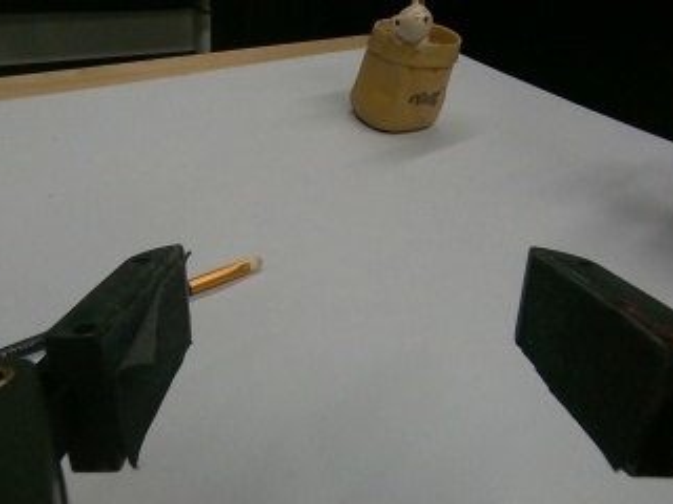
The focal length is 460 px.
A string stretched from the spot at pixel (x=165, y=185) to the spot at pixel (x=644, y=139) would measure 50 centimeters.
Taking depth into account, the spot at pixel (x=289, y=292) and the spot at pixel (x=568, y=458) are 15 centimeters apart.
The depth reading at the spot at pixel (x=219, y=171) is 32 centimeters.
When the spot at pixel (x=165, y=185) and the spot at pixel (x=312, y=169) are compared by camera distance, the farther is the spot at pixel (x=312, y=169).
